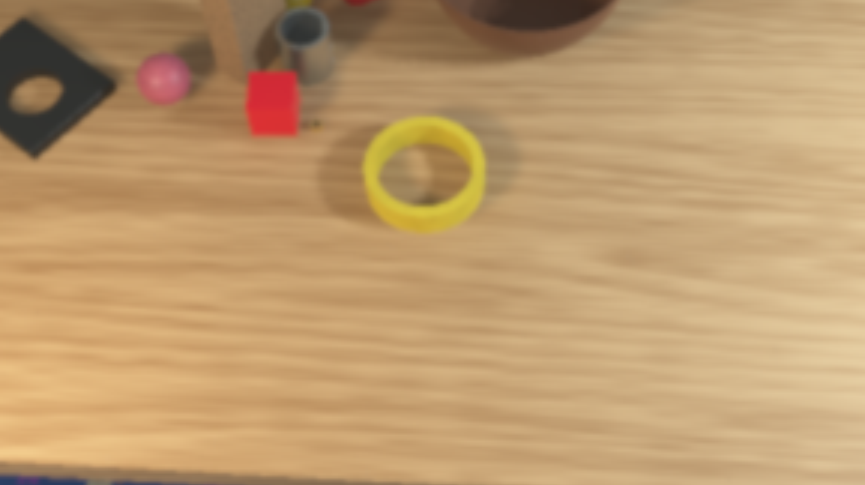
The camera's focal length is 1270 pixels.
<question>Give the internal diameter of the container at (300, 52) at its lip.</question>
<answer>3.6 centimeters.</answer>
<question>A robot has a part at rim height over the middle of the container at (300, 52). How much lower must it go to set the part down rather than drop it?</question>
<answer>4.7 centimeters.</answer>
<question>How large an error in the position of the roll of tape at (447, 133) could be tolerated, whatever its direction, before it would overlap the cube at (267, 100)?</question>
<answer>6.7 centimeters.</answer>
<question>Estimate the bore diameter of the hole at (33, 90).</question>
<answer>4.5 centimeters.</answer>
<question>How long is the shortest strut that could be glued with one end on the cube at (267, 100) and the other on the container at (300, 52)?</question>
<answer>1.3 centimeters.</answer>
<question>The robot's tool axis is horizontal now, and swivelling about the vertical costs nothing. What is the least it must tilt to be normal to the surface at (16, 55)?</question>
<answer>89°.</answer>
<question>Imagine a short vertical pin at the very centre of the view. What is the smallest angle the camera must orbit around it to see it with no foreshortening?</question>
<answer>59°.</answer>
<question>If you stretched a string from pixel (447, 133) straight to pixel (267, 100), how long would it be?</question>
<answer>14.3 centimeters.</answer>
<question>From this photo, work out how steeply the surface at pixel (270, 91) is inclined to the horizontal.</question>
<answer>0°.</answer>
